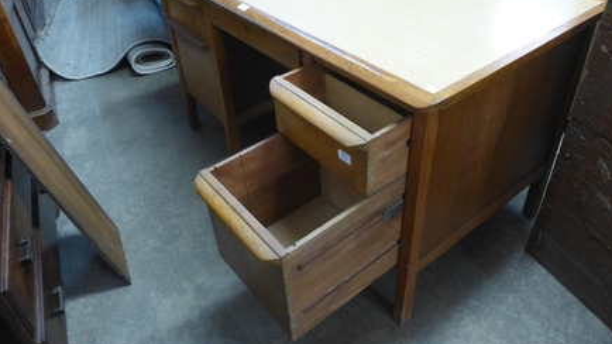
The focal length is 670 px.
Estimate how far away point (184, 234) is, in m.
2.66
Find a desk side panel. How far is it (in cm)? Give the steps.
Location: (495, 144)
Endpoints: (422, 265), (574, 37)
Span in pixels = sqrt((574 - 422)**2 + (265 - 37)**2) = 274 px
Physical span ~ 84.3 cm
Depth = focal length * physical span / span in pixels = 670 * 84.3 / 274 = 206.1 cm
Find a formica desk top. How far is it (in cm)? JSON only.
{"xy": [378, 7], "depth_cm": 214.0}
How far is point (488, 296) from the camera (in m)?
2.33
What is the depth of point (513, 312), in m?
2.27
